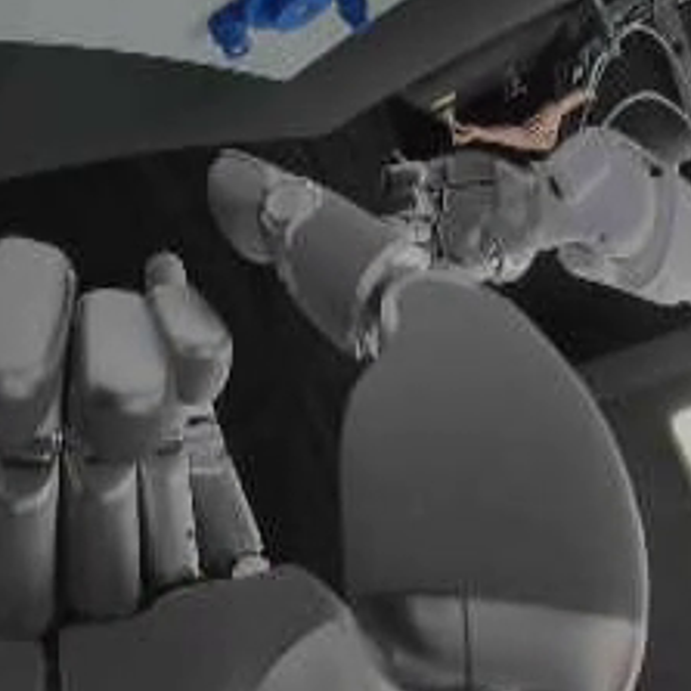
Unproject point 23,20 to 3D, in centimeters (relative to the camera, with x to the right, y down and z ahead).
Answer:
(-12.1, -10.4, 11.0)

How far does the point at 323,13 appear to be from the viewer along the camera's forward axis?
267 mm

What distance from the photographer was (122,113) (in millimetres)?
257

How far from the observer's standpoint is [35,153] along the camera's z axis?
22.3cm

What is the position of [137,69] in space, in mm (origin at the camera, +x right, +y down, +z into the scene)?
(-128, -143, 220)

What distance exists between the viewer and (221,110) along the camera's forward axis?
378 millimetres

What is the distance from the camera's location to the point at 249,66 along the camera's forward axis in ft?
0.966

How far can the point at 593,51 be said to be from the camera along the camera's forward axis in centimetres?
117.4

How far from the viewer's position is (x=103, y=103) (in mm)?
229

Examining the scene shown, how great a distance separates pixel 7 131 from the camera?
17.9 centimetres

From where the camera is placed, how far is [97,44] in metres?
0.157
